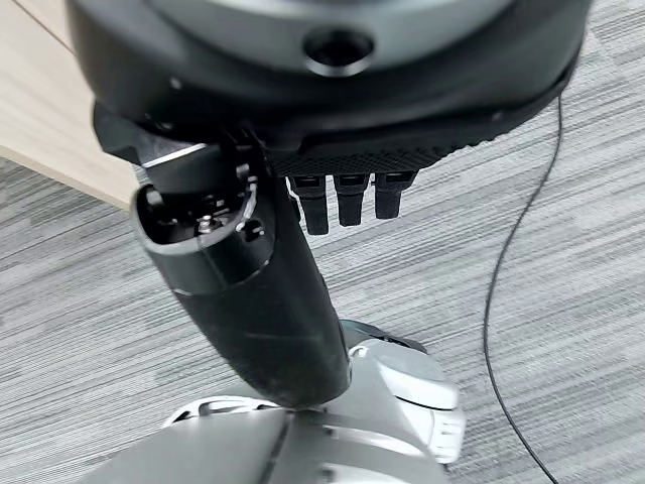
Depth check: which is nearer the camera, point (194, 336) or point (305, 79)?

Point (305, 79) sits closer.

Depth check: which is nearer the camera, point (161, 406) or point (248, 306)?

Point (248, 306) sits closer.

Depth check: which is nearer the camera, point (255, 393) or point (236, 443)?

Point (236, 443) sits closer.

From where this photo was taken, how far away is point (353, 457)?

11.1 cm, roughly.

Measure point (236, 443) to point (161, 406), straight line.

My estimate is 56.1 cm.

I'm wondering how far point (353, 457) is from point (248, 306).

Around 8.0 cm, point to point.

